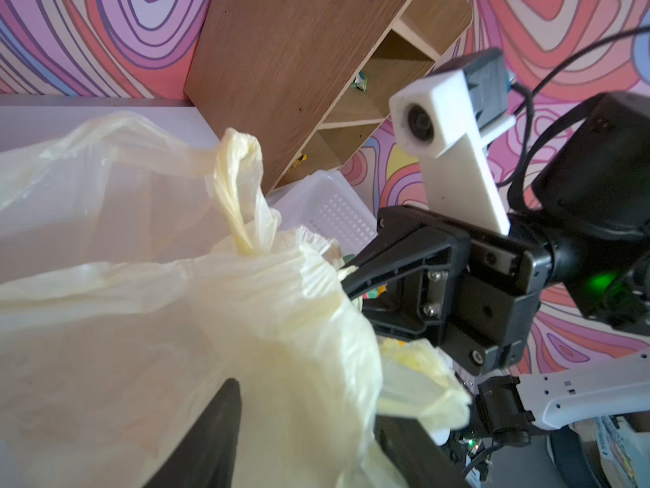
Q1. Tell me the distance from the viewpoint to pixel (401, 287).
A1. Depth: 17.2 centimetres.

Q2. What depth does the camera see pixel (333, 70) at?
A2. It's roughly 37.0 centimetres from the lens.

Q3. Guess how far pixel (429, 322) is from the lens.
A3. Roughly 16.2 centimetres.

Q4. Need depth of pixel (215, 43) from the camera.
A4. Close to 44.8 centimetres.

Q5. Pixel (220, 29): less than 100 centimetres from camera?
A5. Yes.

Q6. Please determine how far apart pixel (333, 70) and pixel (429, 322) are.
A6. 33.9 centimetres

